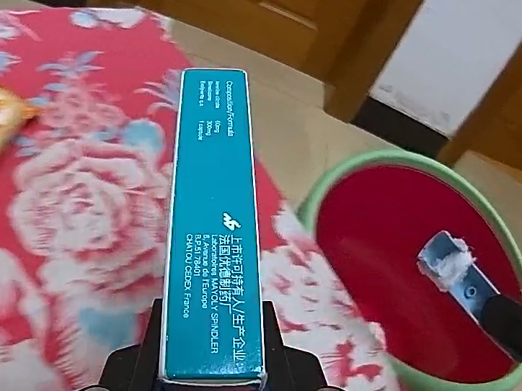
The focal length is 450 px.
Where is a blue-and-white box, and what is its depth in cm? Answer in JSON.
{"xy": [213, 373], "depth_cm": 7.8}
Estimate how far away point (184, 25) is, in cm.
155.6
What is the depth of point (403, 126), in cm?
143.3
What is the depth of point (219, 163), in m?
0.105
